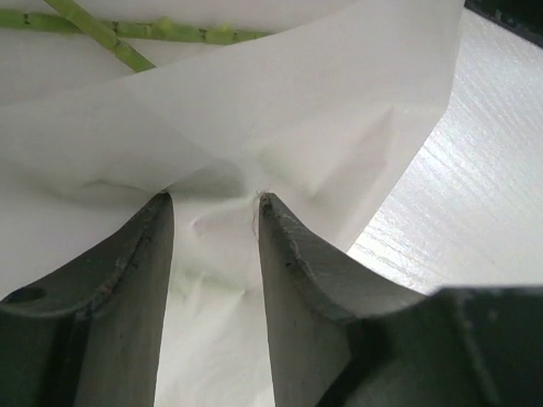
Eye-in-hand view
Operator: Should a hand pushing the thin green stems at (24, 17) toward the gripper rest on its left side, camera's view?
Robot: Yes
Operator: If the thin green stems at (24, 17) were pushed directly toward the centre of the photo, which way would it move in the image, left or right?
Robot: Right
